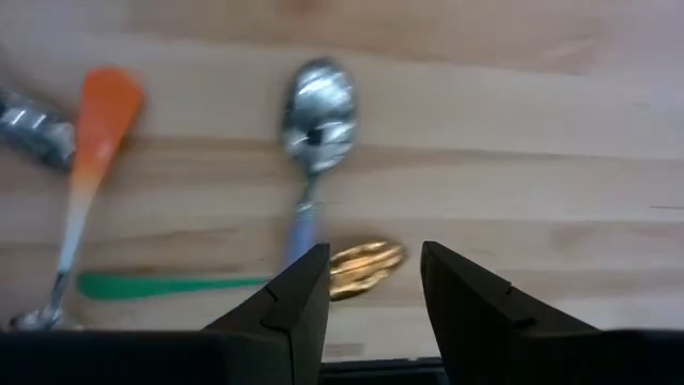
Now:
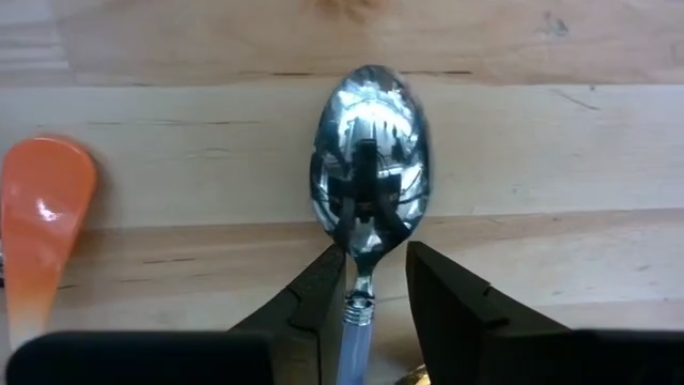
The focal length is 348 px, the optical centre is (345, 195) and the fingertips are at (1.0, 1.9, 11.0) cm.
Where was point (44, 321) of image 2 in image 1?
[92, 199]
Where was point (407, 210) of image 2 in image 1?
[342, 148]
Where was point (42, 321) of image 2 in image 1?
[90, 199]
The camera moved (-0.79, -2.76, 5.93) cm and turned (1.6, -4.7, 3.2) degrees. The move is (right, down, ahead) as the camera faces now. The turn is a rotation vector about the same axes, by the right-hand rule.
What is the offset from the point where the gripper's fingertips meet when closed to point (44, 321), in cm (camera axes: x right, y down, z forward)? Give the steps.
Match in image 1: (92, 199)
Lens distortion: small
Without the rotation = (92, 199) rotated by (-1.6, 4.7, -3.2) degrees = (134, 221)
Shift in y = 221 - 321 = -100 px
Pixels from centre = 221 - 195 = 26 px
Depth = (focal length * move down - pixels from centre * move ahead) / shift = (348 * (-2.76) - 26 * 5.93) / (-100) = (-960.48 - 154.18) / (-100) = -1114.66 / (-100) = 11.1 cm
Right of the camera = (x - centre x) * depth / focal length = (44 - 345) * 11.1 / 348 = -9.6 cm
Down from the camera = (y - centre y) * depth / focal length = (321 - 195) * 11.1 / 348 = 4.0 cm
Offset = (right, down, depth) - fingertips = (-9.6, 4.0, 11.1) - (1.0, 1.9, 11.0) = (-10.6, 2.1, 0.1) cm
Is that point where the fingertips would close? no
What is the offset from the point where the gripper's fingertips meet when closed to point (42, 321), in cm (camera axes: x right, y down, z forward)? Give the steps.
Match in image 1: (90, 199)
Lens distortion: small
Without the rotation = (90, 199) rotated by (-1.6, 4.7, -3.2) degrees = (132, 221)
Shift in y = 221 - 321 = -100 px
Pixels from centre = 221 - 195 = 26 px
Depth = (focal length * move down - pixels from centre * move ahead) / shift = (348 * (-2.76) - 26 * 5.93) / (-100) = (-960.48 - 154.18) / (-100) = -1114.66 / (-100) = 11.1 cm
Right of the camera: about -9.8 cm
Down from the camera: about 4.1 cm
Offset = (right, down, depth) - fingertips = (-9.8, 4.1, 11.1) - (1.0, 1.9, 11.0) = (-10.8, 2.2, 0.1) cm
Is that point where the fingertips would close? no
